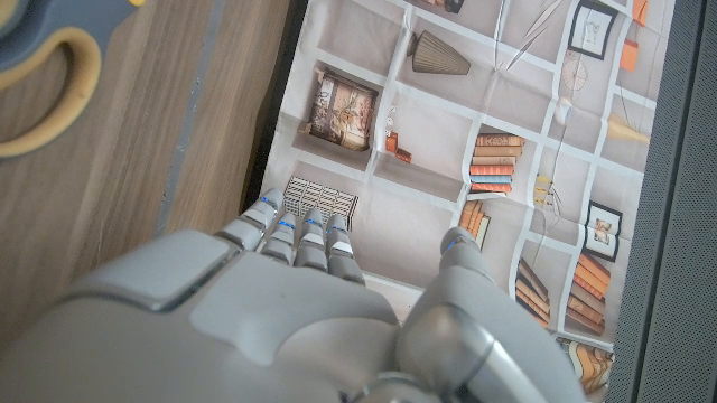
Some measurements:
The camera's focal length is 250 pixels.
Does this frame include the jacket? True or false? False
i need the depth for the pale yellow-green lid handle I can't spot any pale yellow-green lid handle.
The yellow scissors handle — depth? Depth: 0.132 m.
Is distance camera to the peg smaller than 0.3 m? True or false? There isn't a peg in this view.
